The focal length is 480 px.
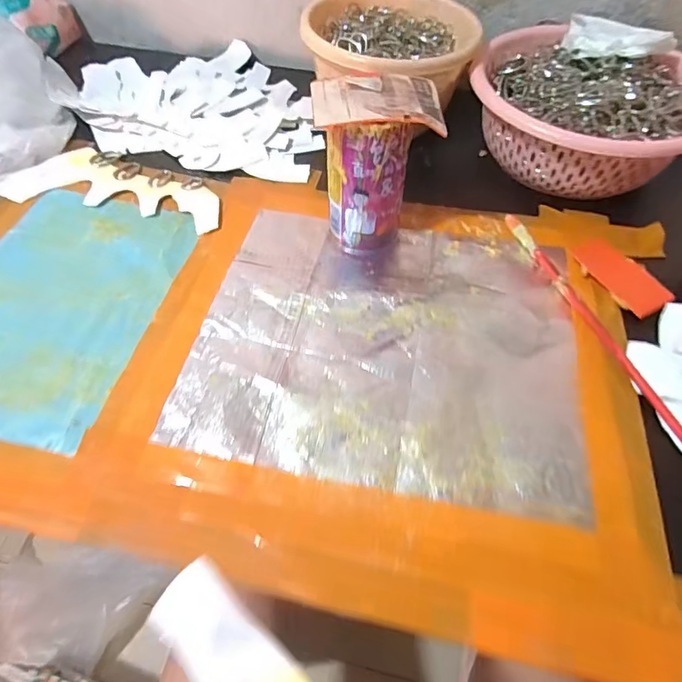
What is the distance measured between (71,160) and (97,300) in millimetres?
210

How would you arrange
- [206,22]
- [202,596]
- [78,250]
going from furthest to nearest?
[206,22] → [78,250] → [202,596]

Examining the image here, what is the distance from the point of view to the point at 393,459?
0.311 meters

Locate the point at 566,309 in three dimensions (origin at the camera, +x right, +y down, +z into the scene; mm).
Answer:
(182, -25, 384)

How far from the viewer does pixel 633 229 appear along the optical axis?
1.449ft

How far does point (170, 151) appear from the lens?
0.500 m

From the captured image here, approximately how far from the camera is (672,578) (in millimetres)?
279

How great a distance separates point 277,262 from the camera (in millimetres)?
412

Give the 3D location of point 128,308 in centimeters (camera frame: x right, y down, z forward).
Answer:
(-16.9, -2.5, 37.9)

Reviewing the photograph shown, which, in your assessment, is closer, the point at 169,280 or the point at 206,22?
the point at 169,280

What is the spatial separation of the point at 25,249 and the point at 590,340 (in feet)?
1.568

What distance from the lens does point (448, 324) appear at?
371 millimetres

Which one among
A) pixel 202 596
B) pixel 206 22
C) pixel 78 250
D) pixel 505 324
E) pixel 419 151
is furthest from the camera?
pixel 206 22

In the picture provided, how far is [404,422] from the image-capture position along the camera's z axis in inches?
12.80

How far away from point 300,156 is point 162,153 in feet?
0.482

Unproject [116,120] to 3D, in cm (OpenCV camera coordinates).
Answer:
(-24.9, -24.5, 52.9)

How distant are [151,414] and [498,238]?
32.5cm

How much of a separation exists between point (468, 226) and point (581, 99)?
5.73 inches

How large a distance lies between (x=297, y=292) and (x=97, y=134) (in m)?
0.323

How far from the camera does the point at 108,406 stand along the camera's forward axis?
1.085 feet

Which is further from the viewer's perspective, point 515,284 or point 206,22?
point 206,22

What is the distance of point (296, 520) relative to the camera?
0.291 meters
